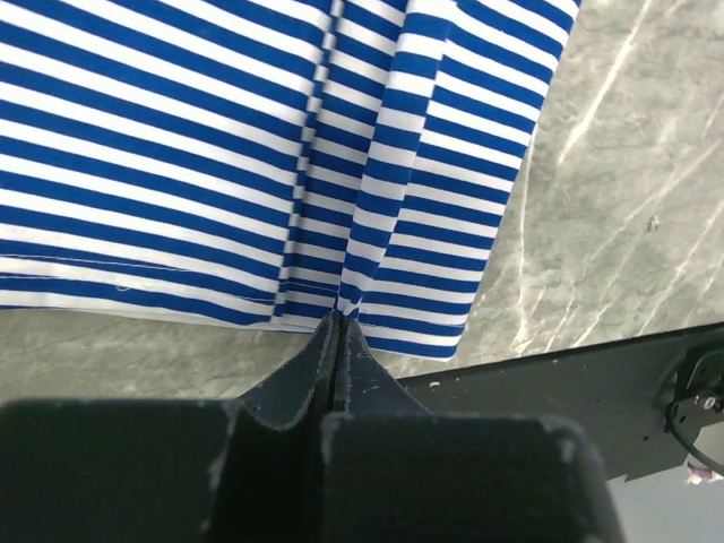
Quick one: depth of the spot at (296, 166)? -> That's 154 mm.
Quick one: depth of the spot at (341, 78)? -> That's 149 mm.
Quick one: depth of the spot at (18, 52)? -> That's 120 mm.
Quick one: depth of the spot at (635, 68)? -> That's 197 mm.
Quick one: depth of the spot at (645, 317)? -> That's 268 mm.
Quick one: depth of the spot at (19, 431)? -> That's 32 mm.
